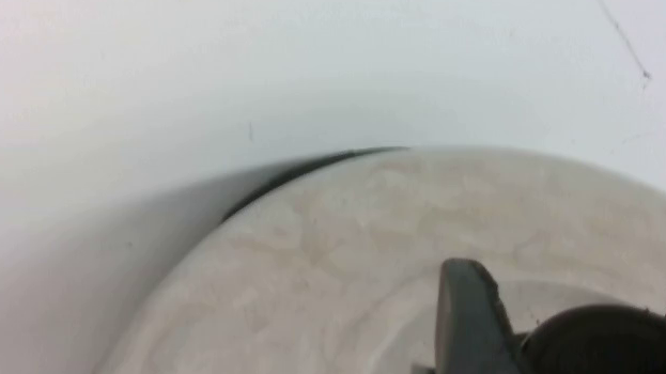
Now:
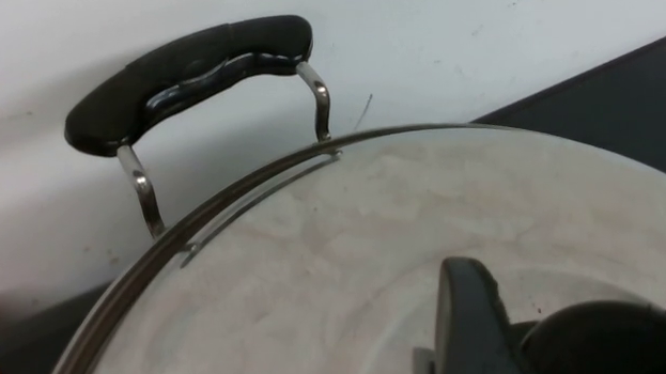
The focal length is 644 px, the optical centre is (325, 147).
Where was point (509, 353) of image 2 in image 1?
on the gripper
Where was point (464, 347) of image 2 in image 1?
on the gripper
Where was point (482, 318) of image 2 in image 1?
on the gripper
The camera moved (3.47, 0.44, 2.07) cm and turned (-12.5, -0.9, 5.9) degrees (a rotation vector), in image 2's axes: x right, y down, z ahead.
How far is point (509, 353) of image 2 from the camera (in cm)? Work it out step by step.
Match in image 1: it moves with the camera, so can't triangulate
Depth ≈ 8.0 cm
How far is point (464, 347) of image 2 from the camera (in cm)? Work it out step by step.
Match in image 1: it moves with the camera, so can't triangulate
Depth ≈ 8.1 cm
